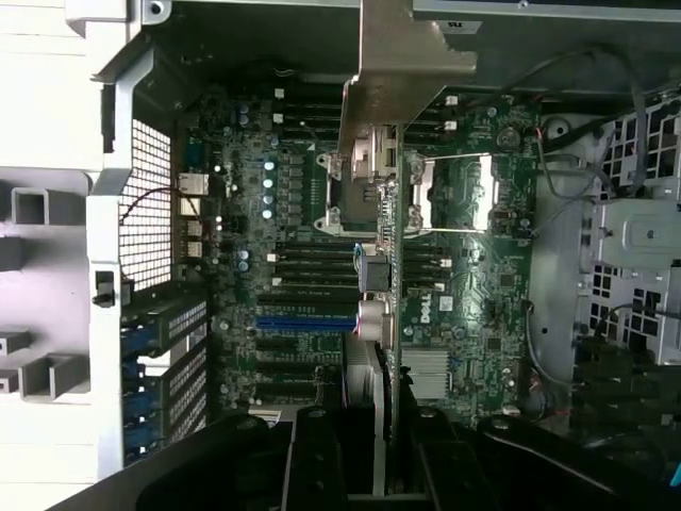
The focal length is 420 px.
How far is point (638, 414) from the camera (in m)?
0.310
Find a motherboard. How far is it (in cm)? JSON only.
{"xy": [282, 226], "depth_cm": 36.8}
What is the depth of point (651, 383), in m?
0.307
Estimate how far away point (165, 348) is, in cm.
27.4
